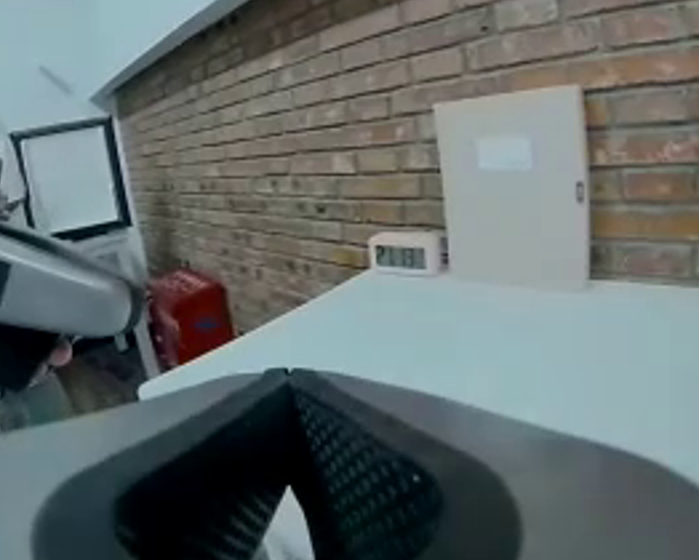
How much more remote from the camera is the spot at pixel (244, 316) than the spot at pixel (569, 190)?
0.98 meters

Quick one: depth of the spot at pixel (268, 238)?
1.28 meters

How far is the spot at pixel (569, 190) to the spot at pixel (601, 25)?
0.27 meters

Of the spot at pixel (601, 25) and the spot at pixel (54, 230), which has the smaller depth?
The spot at pixel (601, 25)

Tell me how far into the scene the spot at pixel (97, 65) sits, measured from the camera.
1.56 meters

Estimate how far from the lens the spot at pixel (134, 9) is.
1.14 meters

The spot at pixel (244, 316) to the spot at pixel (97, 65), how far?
1.43 meters

